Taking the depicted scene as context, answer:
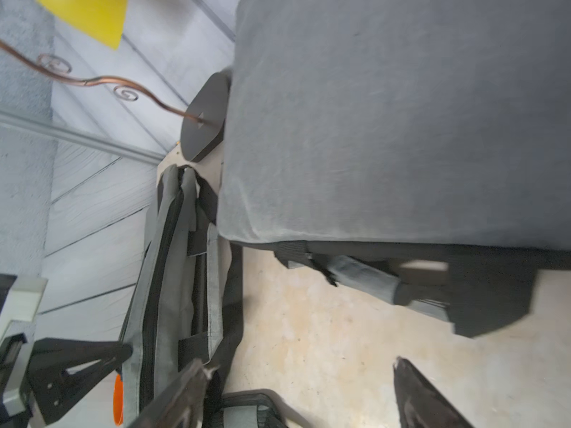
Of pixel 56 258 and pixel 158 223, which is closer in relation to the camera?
pixel 158 223

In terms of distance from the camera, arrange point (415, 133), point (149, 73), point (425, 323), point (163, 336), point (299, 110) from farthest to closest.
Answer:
point (149, 73) > point (163, 336) > point (299, 110) > point (425, 323) > point (415, 133)

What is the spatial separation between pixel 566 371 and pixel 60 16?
0.517 m

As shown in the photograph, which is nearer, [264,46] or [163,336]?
[264,46]

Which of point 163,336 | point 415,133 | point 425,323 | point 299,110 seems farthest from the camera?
point 163,336

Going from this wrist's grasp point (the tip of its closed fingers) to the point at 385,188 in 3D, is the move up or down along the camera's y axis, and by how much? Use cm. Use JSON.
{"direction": "up", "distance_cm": 6.8}

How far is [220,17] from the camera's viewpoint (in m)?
0.397

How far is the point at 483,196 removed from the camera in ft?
0.353

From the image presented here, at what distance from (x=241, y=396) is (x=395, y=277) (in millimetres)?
289

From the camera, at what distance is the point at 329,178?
0.176 meters

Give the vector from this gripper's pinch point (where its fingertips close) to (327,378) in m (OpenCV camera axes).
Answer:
(0.036, 0.100, 0.139)

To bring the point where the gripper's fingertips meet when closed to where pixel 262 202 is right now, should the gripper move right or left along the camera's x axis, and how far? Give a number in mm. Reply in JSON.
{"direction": "left", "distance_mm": 28}

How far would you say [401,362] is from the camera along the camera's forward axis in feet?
0.275

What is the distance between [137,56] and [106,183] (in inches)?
15.78

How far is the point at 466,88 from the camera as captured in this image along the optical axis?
0.117 metres

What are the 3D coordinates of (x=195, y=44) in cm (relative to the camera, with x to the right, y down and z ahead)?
(-15.6, -27.6, 44.3)

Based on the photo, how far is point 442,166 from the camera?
0.397ft

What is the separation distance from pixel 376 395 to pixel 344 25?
0.902ft

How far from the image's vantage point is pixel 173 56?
0.469 meters

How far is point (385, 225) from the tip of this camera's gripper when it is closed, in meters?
0.087

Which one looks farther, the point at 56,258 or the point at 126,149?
the point at 126,149

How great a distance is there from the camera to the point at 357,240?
161 millimetres

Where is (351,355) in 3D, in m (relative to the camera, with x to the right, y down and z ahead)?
(0.062, 0.123, 0.216)

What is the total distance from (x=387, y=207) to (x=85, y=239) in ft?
2.663

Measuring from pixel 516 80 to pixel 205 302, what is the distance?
36.3 centimetres

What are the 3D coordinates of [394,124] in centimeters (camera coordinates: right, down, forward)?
(6.5, -4.9, 14.1)

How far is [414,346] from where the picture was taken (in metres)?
0.177
